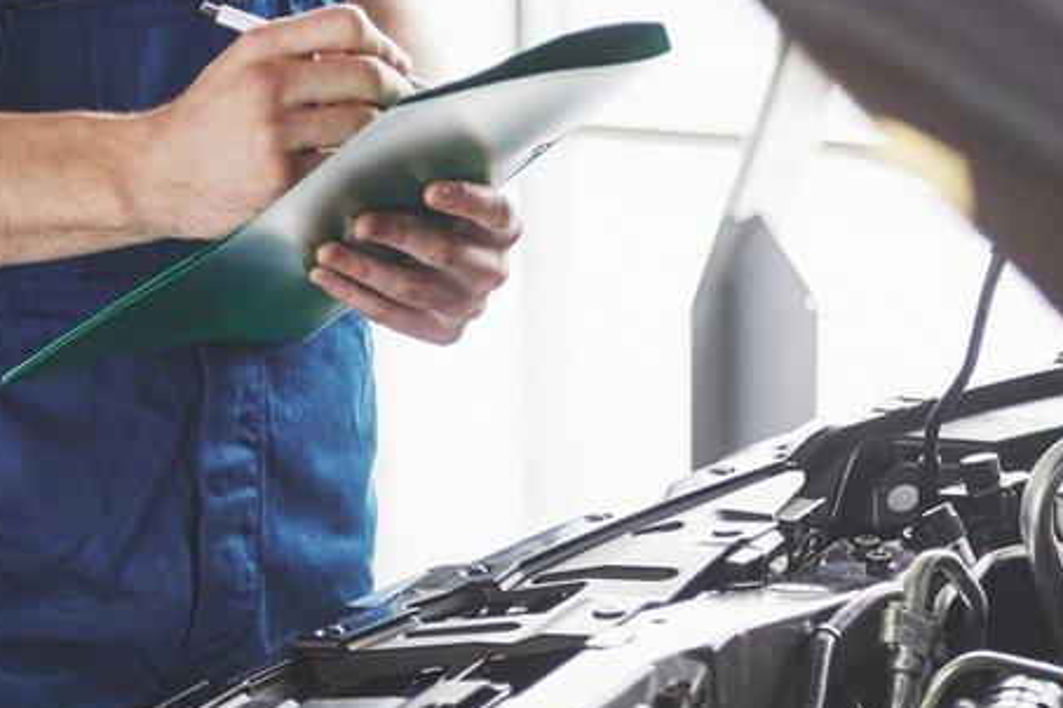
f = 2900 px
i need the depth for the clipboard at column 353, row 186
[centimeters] 139.5cm.
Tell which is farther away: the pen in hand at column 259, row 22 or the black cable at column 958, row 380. The black cable.
